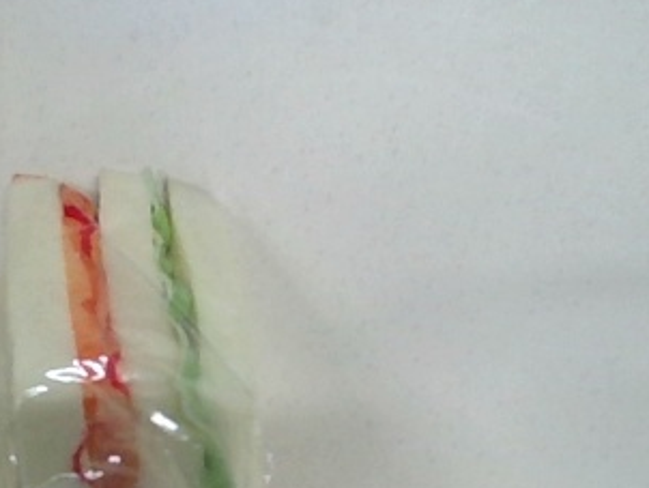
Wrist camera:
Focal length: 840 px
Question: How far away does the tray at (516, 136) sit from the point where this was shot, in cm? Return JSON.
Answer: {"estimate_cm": 20.9}

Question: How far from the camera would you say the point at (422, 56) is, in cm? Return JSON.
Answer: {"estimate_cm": 20.7}

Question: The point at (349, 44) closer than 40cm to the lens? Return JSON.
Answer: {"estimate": true}

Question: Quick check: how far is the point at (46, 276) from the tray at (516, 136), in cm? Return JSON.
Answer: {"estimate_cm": 11.5}

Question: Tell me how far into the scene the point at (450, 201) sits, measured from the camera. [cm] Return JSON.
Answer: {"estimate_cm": 20.6}

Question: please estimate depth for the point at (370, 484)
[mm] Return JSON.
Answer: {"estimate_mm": 202}

